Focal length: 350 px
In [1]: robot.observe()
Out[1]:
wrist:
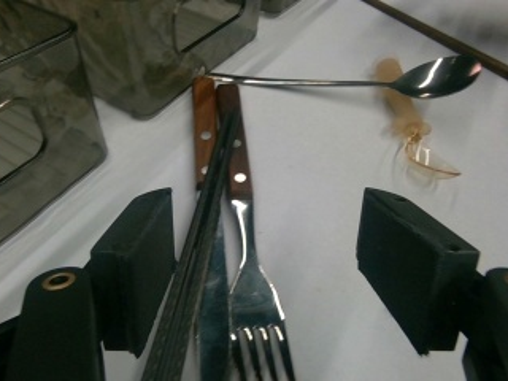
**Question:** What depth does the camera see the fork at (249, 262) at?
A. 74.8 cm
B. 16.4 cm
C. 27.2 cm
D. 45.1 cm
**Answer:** B. 16.4 cm

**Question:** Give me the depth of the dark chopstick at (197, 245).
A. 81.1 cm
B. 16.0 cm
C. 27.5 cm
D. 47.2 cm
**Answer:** B. 16.0 cm

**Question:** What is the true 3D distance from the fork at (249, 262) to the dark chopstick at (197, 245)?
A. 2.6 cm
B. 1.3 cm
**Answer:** A. 2.6 cm

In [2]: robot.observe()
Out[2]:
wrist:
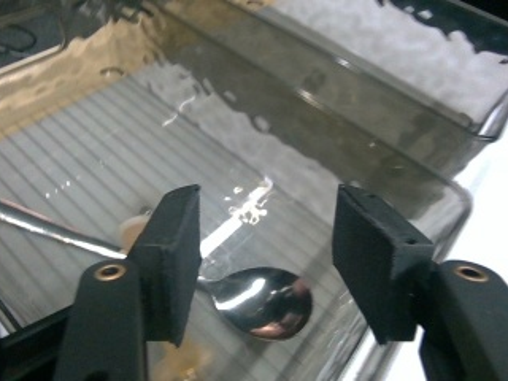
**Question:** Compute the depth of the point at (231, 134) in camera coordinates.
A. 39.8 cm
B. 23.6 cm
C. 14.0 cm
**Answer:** B. 23.6 cm

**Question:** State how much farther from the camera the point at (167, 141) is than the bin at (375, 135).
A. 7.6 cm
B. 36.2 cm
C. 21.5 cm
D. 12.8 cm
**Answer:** A. 7.6 cm

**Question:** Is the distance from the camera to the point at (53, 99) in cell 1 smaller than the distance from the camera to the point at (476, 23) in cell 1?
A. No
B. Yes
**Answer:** B. Yes

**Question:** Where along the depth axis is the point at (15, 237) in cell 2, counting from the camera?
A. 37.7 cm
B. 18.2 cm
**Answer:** B. 18.2 cm

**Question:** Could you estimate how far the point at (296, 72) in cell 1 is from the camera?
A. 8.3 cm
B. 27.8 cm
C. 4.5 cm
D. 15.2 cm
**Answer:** B. 27.8 cm

